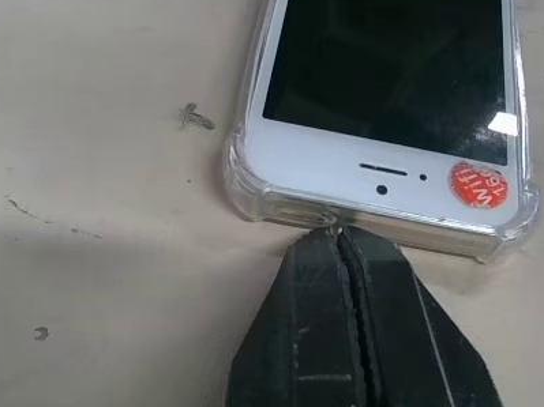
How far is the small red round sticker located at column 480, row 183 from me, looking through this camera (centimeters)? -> 10.6
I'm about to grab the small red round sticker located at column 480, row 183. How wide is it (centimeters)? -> 1.2
